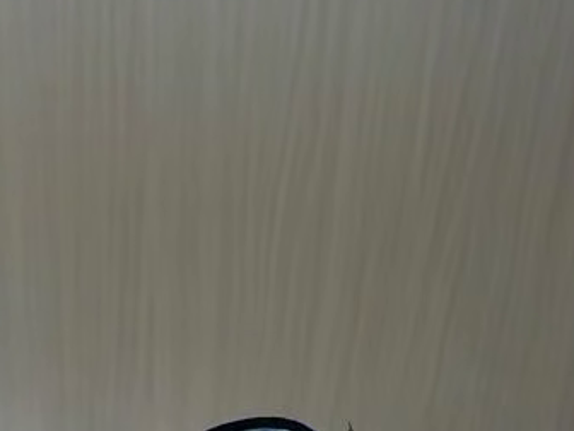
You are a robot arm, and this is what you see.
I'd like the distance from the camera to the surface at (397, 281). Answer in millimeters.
405
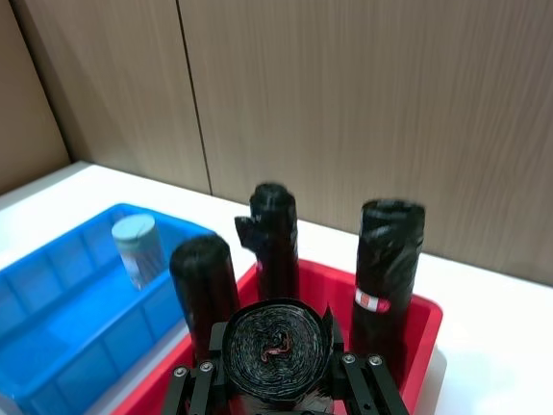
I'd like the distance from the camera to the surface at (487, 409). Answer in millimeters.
312
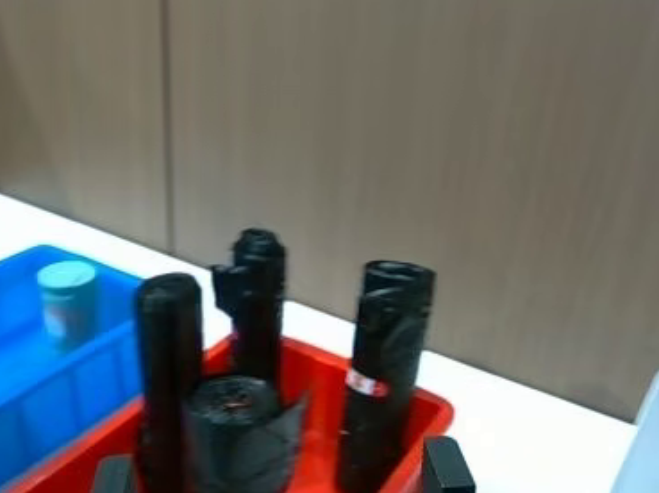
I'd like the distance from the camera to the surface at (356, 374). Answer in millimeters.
452
